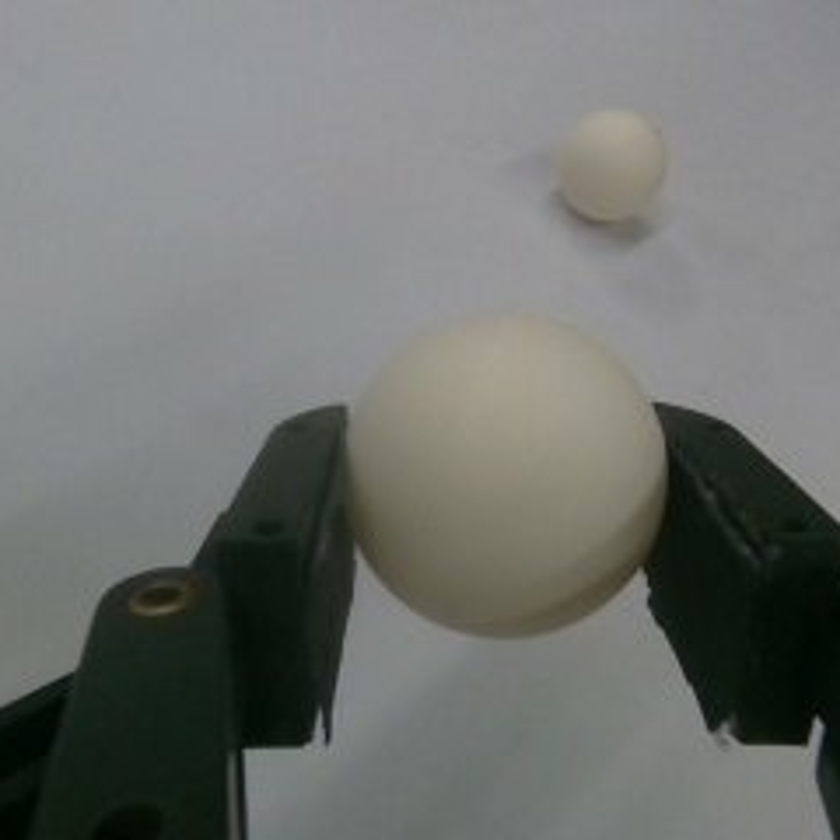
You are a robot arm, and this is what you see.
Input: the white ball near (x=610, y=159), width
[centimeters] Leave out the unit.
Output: 3.8
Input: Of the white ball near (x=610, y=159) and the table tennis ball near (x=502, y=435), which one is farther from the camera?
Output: white ball
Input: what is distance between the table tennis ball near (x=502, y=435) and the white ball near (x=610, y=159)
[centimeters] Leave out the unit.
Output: 22.3
